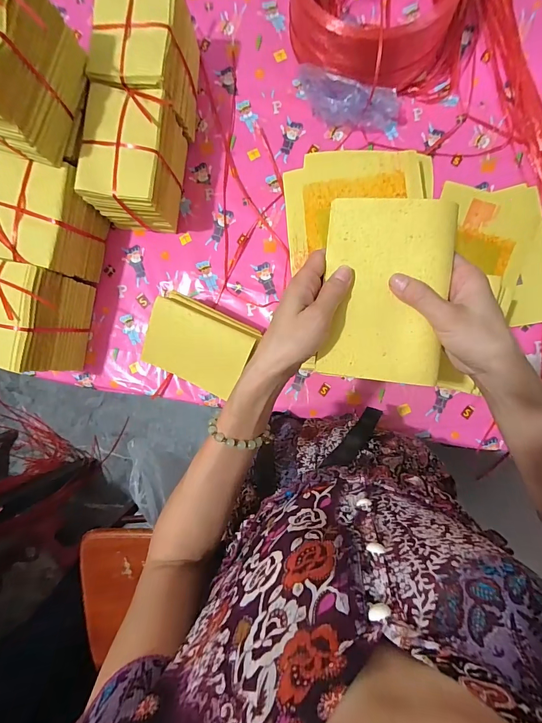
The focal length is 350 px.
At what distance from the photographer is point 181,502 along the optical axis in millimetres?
327

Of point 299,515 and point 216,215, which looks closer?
point 299,515

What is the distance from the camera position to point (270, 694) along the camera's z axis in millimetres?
169

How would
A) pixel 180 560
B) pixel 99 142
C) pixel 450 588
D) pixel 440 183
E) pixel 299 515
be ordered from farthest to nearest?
1. pixel 440 183
2. pixel 99 142
3. pixel 180 560
4. pixel 299 515
5. pixel 450 588

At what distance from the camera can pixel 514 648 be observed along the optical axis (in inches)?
6.89

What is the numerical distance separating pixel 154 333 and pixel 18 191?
0.293 metres

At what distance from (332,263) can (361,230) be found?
37 millimetres

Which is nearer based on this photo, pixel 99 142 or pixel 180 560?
pixel 180 560

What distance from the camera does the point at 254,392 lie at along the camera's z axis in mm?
301

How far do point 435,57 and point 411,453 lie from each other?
2.184 feet

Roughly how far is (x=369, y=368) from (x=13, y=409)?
1641 millimetres

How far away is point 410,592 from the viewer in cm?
20.8

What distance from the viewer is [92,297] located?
63.8cm

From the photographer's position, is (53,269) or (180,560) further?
(53,269)

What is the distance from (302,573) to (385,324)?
0.697 feet

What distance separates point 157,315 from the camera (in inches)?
20.37

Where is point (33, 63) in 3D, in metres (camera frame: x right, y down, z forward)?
(-0.294, -0.370, 0.429)

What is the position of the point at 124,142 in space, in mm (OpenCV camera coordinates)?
(-216, -323, 510)

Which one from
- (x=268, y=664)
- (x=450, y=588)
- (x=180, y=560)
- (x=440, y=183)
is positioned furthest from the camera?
(x=440, y=183)

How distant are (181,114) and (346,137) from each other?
0.286 metres

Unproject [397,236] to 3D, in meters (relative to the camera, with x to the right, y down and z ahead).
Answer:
(0.112, -0.111, 0.306)

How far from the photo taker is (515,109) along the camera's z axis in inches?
23.06

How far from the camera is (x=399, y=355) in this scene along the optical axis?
0.314 meters
